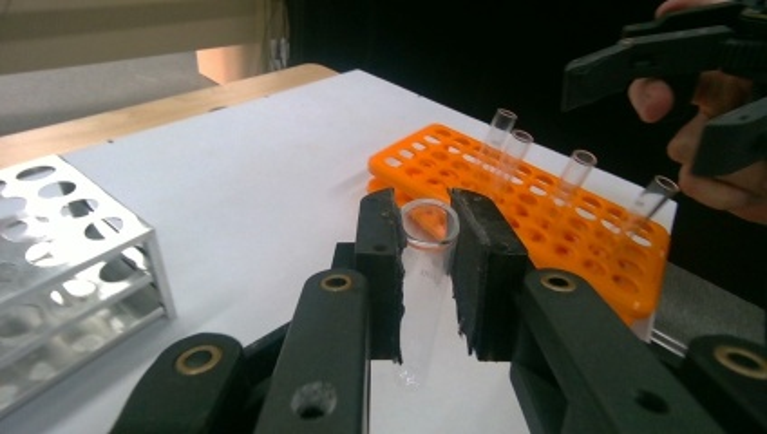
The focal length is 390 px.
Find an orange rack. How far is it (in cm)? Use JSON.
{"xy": [570, 235], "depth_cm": 31.2}
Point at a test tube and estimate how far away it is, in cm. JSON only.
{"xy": [581, 163], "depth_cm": 25.9}
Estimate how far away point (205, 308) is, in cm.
26.1
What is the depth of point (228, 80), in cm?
203.9
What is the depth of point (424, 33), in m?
1.236
